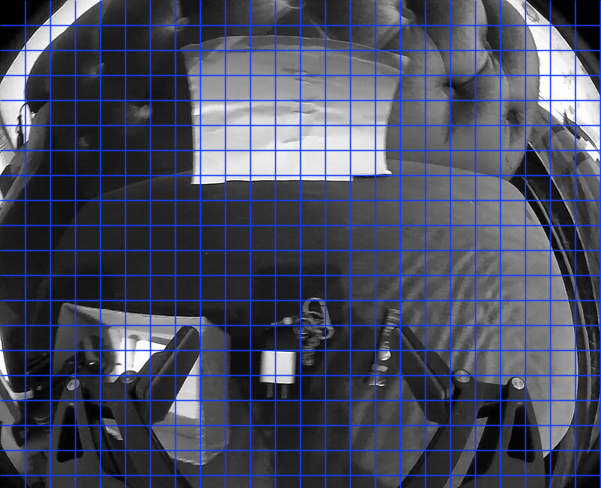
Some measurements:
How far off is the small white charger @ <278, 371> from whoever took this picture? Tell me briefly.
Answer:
Depth: 0.182 metres.
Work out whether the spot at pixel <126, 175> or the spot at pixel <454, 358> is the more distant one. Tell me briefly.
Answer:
The spot at pixel <126, 175> sits farther back.
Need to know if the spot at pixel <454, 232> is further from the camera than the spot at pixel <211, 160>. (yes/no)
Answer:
no
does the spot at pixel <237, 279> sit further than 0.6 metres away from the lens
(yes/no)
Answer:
no
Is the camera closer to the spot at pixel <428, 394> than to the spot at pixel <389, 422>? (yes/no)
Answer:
yes
